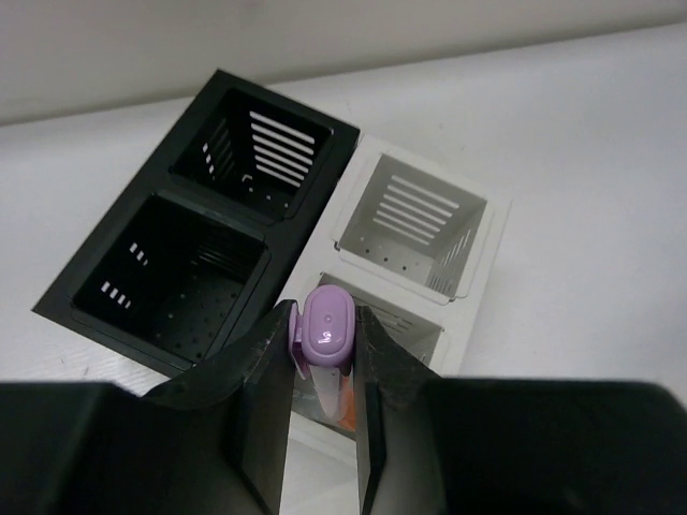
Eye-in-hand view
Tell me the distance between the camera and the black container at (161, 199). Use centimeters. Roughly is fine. 24 centimeters
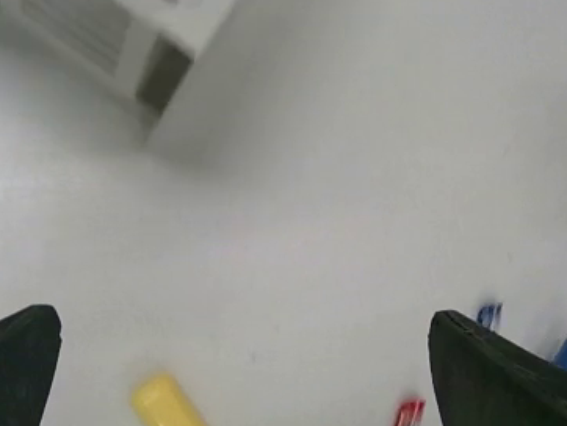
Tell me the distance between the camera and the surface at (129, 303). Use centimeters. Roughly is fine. 31 centimeters
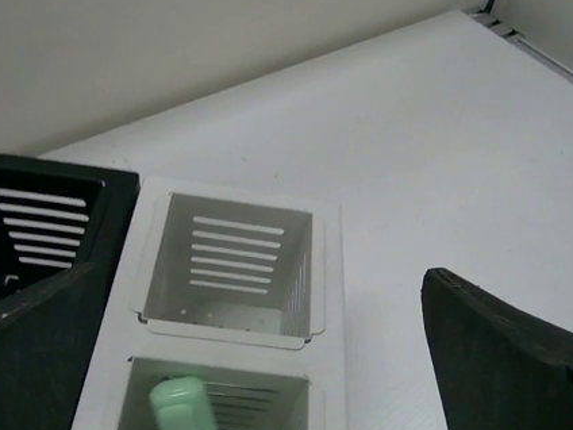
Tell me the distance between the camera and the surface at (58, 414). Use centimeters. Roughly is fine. 12 centimeters
